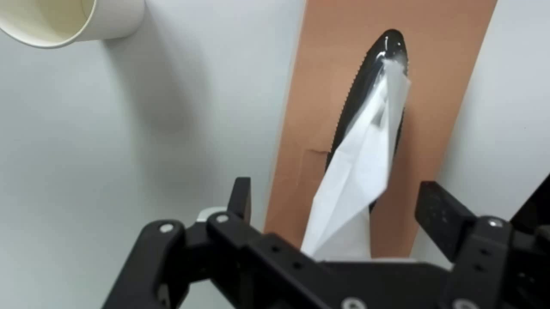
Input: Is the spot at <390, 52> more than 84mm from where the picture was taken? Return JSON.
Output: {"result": true}
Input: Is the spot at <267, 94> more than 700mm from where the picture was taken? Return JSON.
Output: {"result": false}
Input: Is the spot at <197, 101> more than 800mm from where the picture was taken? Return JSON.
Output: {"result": false}
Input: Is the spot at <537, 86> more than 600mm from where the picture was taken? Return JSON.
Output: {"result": false}
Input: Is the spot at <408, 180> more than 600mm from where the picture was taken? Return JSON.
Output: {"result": false}
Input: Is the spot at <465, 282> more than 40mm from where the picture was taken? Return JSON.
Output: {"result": true}
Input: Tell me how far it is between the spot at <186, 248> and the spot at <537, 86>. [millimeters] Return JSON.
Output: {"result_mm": 380}
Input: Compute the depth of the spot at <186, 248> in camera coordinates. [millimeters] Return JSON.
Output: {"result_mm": 109}
